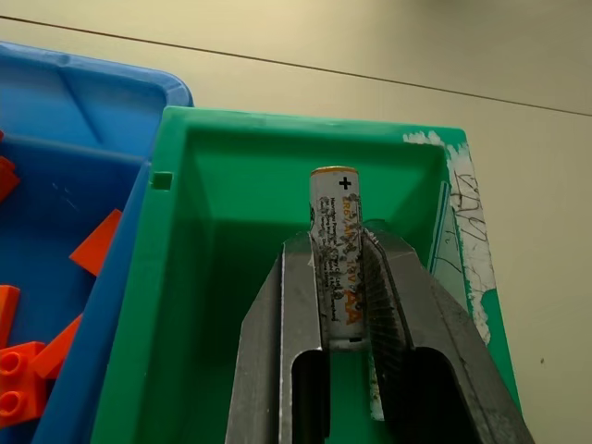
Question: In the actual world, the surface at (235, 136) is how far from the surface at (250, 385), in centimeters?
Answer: About 9.5 cm

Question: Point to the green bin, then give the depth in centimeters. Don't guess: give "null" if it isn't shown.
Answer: (130, 370), 9.3 cm

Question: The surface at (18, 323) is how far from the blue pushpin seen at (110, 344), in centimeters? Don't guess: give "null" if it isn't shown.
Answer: null

